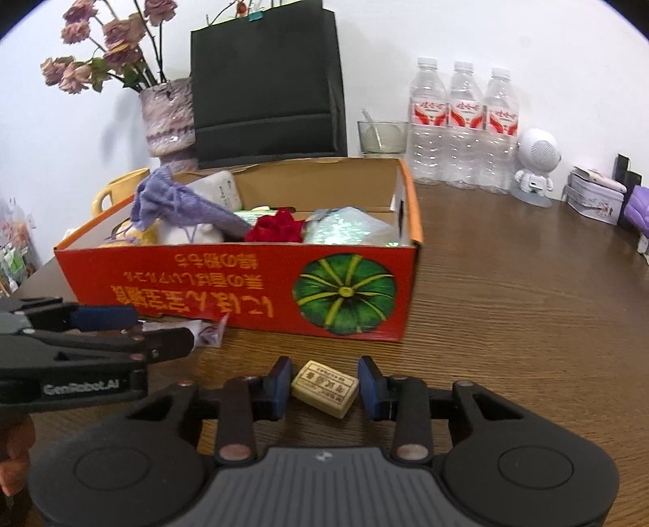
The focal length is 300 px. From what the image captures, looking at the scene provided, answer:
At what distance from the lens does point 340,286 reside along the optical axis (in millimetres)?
168

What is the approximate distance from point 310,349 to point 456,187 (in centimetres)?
41.8

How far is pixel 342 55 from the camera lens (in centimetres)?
41.0

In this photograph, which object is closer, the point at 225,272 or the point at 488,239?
the point at 225,272

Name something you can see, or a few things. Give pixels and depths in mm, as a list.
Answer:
- cream eraser block (325, 387): 143 mm
- red cardboard box (243, 284): 179 mm

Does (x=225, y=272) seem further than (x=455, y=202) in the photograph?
No

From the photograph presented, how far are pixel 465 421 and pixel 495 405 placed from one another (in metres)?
0.013

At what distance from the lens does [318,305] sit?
7.06 inches

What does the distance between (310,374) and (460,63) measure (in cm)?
50.8

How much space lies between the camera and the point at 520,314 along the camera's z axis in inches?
7.94

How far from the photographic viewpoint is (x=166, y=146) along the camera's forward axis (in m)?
0.464

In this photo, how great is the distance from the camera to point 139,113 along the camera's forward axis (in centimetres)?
55.6

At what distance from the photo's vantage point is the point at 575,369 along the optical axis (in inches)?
5.93

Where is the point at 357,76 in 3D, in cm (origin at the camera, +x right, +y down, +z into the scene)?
(5.6, -38.2, 43.1)

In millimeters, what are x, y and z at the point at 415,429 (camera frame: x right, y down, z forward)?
(21, 33, 65)

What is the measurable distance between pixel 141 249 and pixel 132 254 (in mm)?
14

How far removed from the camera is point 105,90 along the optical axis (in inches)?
20.54

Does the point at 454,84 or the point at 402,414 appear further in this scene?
the point at 454,84
